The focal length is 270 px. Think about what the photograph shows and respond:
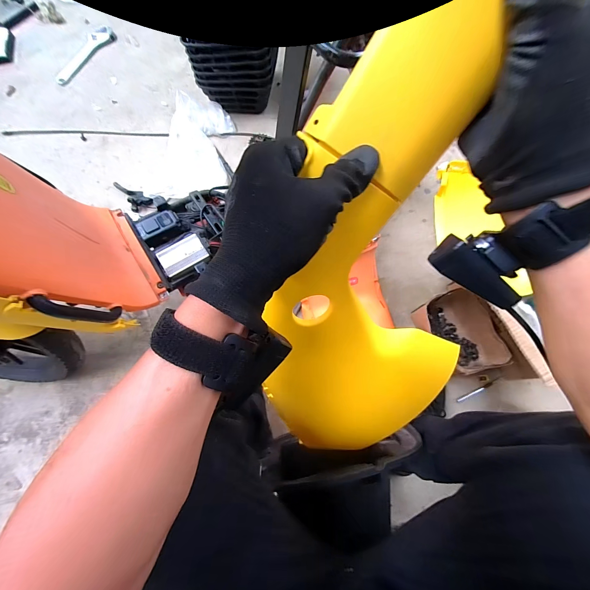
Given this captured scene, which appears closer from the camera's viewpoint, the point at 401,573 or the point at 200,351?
the point at 200,351

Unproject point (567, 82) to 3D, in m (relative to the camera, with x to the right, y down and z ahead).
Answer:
(0.143, -0.111, 0.139)

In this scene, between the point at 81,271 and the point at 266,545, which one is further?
the point at 81,271

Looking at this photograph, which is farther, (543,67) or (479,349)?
(479,349)

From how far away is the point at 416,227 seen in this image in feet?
2.779

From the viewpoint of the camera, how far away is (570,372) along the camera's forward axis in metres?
0.190

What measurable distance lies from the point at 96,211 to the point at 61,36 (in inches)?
47.76

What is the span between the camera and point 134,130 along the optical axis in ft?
3.162

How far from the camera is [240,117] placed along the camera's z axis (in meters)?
0.986

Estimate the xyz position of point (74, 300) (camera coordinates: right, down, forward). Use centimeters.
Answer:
(-34.5, 0.9, 41.7)

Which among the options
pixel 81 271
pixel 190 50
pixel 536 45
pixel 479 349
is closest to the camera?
pixel 536 45

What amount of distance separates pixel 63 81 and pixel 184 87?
46.1 centimetres

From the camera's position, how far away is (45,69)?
1057 mm

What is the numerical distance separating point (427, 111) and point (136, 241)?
60.4cm

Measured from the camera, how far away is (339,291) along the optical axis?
0.272 meters

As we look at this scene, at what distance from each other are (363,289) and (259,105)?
2.516 feet

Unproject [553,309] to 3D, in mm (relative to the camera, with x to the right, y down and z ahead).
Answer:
(179, 10, 185)

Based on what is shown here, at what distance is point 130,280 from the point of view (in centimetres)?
53.4

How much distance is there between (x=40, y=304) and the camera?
0.347 metres

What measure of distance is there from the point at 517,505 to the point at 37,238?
0.691m

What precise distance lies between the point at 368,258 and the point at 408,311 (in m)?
0.198

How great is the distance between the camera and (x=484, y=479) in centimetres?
29.5

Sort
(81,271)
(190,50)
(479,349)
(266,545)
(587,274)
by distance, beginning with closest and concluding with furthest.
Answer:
(587,274) < (266,545) < (81,271) < (479,349) < (190,50)
